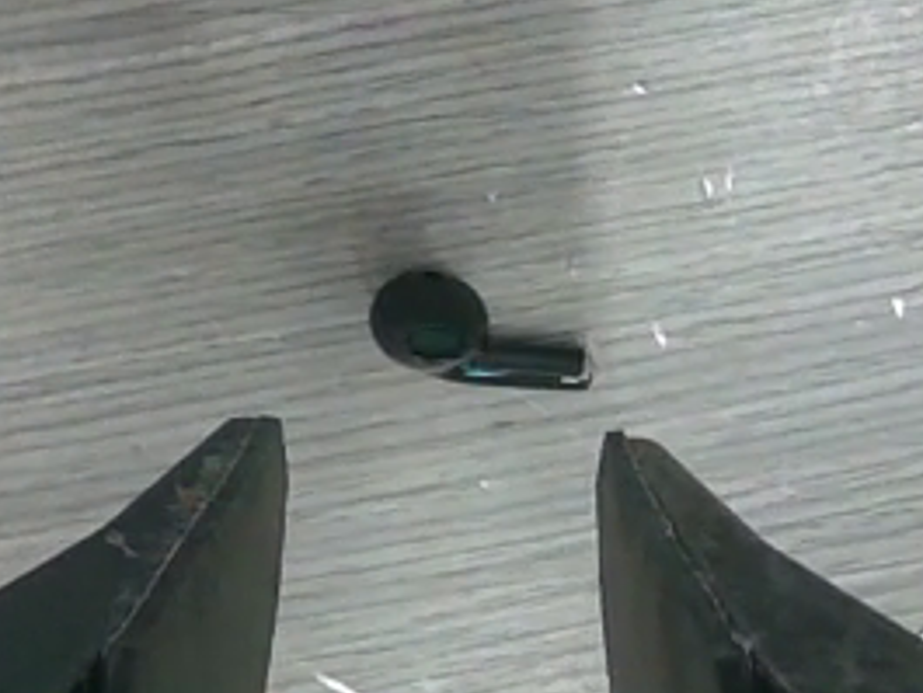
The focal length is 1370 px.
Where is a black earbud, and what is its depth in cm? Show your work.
Location: (426, 318)
Endpoints: (377, 295), (564, 389)
Apparent size = sqrt((564 - 377)**2 + (389 - 295)**2) = 209 px
True size ~ 3.0 cm
Distance = focal length * true size / apparent size = 1370 * 3.0 / 209 = 19.7 cm
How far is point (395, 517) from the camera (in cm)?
19.7
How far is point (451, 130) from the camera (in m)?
0.18
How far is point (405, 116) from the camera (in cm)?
17.5
